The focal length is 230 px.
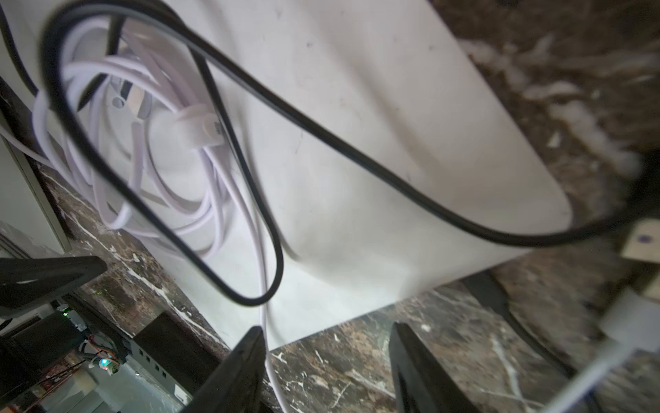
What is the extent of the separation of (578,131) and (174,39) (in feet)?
0.466

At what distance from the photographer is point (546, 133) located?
0.224ft

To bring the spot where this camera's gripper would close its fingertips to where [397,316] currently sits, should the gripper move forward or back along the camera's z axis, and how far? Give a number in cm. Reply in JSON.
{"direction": "forward", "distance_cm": 2.2}

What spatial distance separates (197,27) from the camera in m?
0.086

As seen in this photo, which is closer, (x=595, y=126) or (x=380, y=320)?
(x=595, y=126)

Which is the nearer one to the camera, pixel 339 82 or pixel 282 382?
pixel 339 82

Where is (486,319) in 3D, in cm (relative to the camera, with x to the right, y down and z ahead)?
(6.7, 4.5, 9.8)

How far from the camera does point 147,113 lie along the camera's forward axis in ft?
0.378

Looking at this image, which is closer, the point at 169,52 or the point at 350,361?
the point at 169,52

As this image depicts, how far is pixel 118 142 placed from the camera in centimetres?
13.7

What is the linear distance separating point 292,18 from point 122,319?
0.423 metres

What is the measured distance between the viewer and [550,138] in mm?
68

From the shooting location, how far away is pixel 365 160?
78 millimetres

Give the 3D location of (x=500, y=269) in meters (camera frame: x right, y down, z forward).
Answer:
(0.066, 0.023, 0.088)

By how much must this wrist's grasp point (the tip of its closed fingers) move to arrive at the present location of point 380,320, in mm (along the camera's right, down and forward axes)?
(27, 7, 28)

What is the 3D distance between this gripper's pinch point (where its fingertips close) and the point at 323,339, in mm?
63

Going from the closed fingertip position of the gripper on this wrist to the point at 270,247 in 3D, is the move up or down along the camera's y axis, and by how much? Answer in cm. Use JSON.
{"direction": "up", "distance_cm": 3.1}

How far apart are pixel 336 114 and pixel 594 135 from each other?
0.073 meters

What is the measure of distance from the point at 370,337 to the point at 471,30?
0.441ft

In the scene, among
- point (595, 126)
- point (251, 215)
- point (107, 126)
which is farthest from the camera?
point (107, 126)

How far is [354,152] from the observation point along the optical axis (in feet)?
0.259

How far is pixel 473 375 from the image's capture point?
0.367 ft

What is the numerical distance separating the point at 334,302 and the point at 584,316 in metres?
0.095

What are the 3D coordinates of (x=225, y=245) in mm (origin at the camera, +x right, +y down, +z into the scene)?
(-59, 21, 131)

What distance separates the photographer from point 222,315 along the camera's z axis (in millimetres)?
164

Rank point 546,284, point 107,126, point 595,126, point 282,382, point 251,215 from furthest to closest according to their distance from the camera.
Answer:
1. point 282,382
2. point 107,126
3. point 251,215
4. point 546,284
5. point 595,126

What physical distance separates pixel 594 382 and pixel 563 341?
0.72 inches
